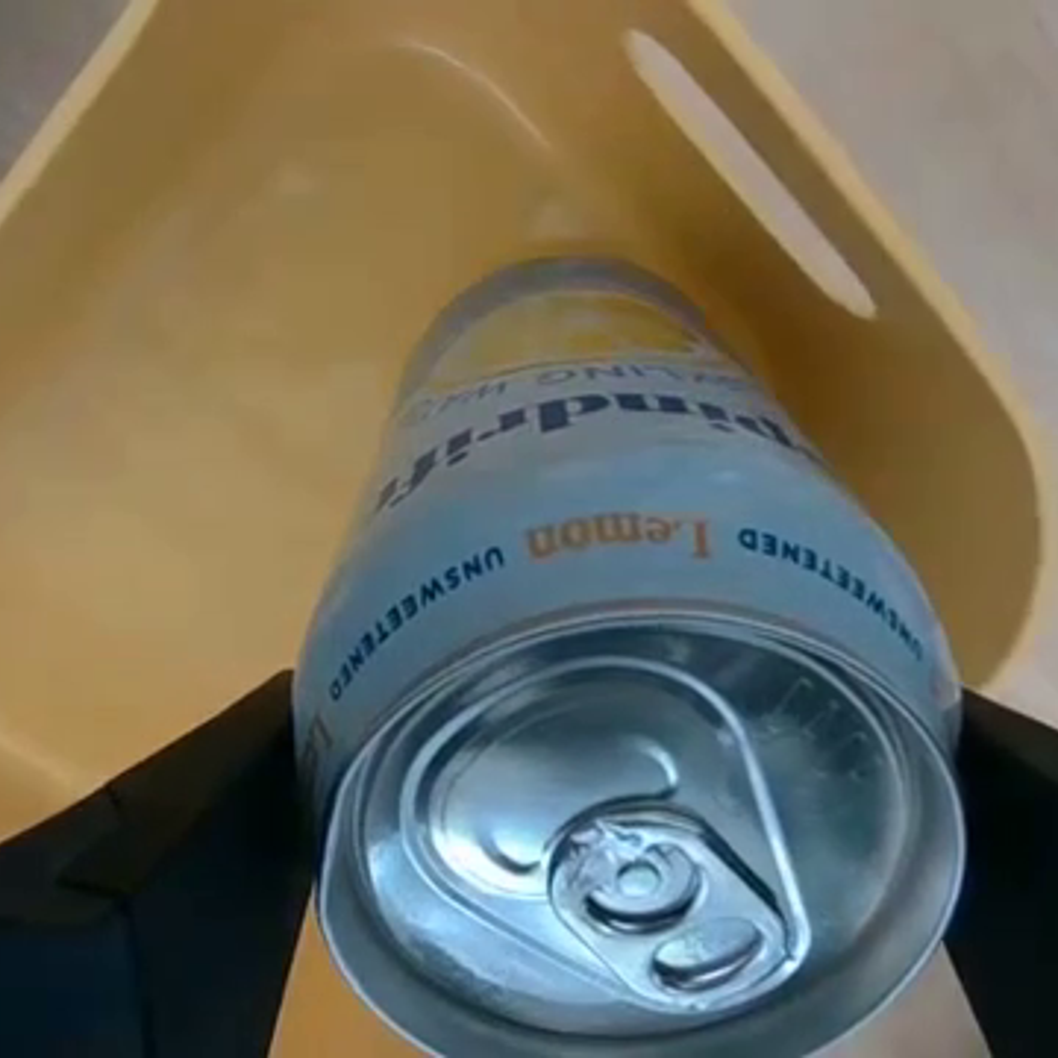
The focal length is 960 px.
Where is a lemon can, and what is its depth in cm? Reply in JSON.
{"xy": [639, 733], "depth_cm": 7.6}
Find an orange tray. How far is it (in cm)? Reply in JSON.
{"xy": [107, 468], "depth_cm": 18.6}
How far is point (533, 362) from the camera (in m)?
0.105
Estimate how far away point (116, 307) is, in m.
0.171
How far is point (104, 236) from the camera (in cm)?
15.5
